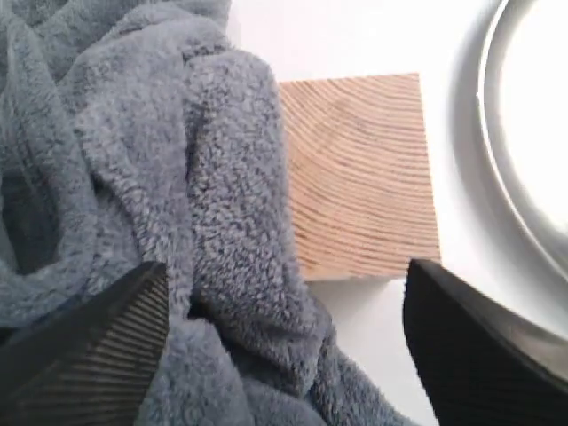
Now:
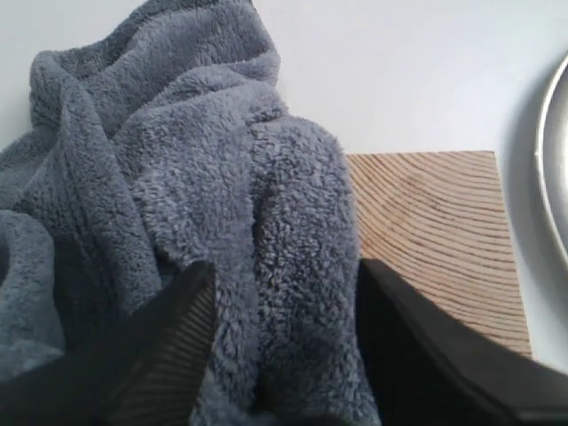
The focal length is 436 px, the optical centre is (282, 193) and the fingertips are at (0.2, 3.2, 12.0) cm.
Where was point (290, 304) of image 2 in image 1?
[219, 221]
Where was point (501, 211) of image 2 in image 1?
[422, 130]
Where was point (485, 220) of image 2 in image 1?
[406, 139]
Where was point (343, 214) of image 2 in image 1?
[271, 136]
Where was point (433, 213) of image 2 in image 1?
[358, 135]
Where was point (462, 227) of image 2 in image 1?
[385, 147]
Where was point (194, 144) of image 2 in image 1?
[130, 74]
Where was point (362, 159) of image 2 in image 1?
[295, 86]
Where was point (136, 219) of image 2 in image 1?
[74, 148]
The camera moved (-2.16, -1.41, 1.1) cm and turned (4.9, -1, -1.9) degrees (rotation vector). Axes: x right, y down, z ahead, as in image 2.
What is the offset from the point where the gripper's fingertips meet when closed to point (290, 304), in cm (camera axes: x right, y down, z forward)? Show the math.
In image 1: (219, 221)
Lens distortion: small
Corrected for the turn = (219, 221) rotated by (-4.9, 1, 1.9) degrees = (225, 257)
Parallax in x = 225 - 290 = -65 px
Pixels from centre = 225 - 282 = -57 px
Depth = (focal length × move right - pixels from centre × move ahead) / parallax = (436 × (-2.16) - (-57) × 1.1) / (-65) = (-941.76 - (-62.7)) / (-65) = -879.06 / (-65) = 13.5 cm
Right of the camera = (x - centre x) × depth / focal length = (290 - 282) × 13.5 / 436 = 0.2 cm
Down from the camera = (y - centre y) × depth / focal length = (304 - 193) × 13.5 / 436 = 3.4 cm
From the fingertips = (right, down, depth) - fingertips = (0.2, 3.4, 13.5) - (0.2, 3.2, 12.0) = (0.0, 0.2, 1.5) cm
Would the fingertips close on that exact spot? maybe
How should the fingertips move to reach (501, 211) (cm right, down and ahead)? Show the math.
In image 1: (422, 130)
Lens distortion: small
Corrected for the turn = (422, 130) rotated by (-4.9, 1, 1.9) degrees = (431, 172)
Parallax in x = 431 - 501 = -70 px
Pixels from centre = 431 - 282 = 149 px
Depth = (focal length × move right - pixels from centre × move ahead) / parallax = (436 × (-2.16) - 149 × 1.1) / (-70) = (-941.76 - 163.9) / (-70) = -1105.66 / (-70) = 15.8 cm
Right of the camera = (x - centre x) × depth / focal length = (501 - 282) × 15.8 / 436 = 7.9 cm
Down from the camera = (y - centre y) × depth / focal length = (211 - 193) × 15.8 / 436 = 0.7 cm
From the fingertips = (right, down, depth) - fingertips = (7.9, 0.7, 15.8) - (0.2, 3.2, 12.0) = (7.7, -2.5, 3.8) cm
Would the fingertips close on that exact spot? no
